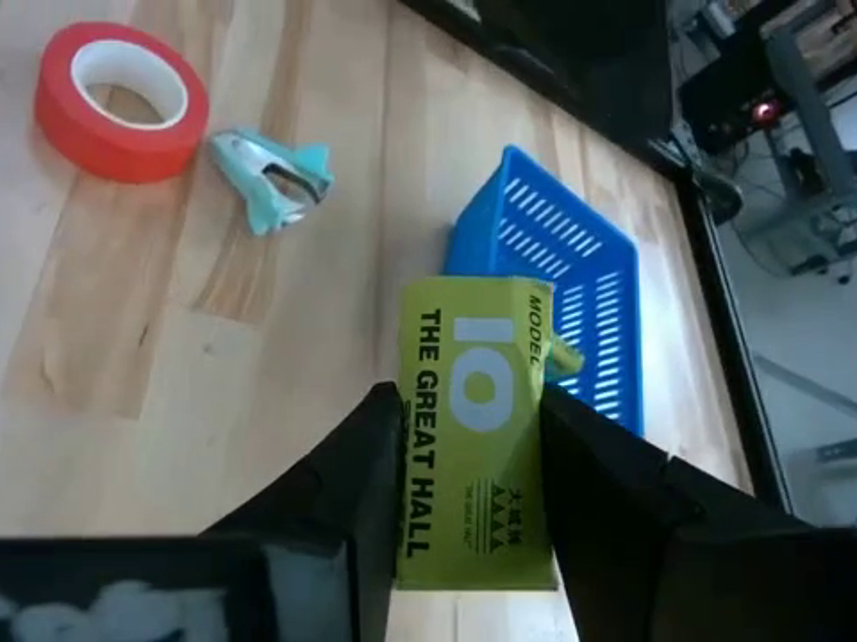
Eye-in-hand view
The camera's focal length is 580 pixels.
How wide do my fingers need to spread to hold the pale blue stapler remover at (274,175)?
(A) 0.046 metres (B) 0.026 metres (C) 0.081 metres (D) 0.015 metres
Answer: (A)
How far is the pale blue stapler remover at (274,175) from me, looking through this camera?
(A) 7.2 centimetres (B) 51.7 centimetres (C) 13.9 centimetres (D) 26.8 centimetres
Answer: (D)
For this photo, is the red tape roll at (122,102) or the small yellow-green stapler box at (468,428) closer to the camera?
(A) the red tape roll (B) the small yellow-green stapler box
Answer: (B)
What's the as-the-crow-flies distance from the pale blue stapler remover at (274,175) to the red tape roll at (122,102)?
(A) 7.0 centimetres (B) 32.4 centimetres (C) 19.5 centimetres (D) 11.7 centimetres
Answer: (A)
